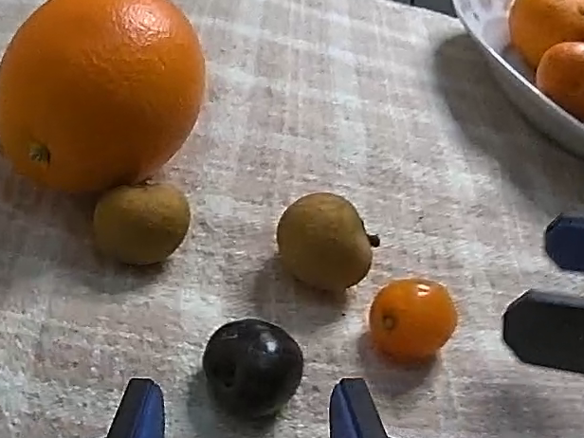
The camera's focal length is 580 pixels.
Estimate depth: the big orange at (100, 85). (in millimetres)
Approx. 147 mm

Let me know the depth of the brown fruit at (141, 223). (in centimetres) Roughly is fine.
Approx. 16 cm

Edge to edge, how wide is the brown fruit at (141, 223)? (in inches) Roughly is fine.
Approx. 1 in

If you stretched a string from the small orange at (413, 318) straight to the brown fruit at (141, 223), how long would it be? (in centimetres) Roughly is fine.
Approx. 8 cm

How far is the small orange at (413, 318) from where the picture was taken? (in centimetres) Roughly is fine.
Approx. 15 cm

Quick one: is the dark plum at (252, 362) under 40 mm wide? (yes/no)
Yes

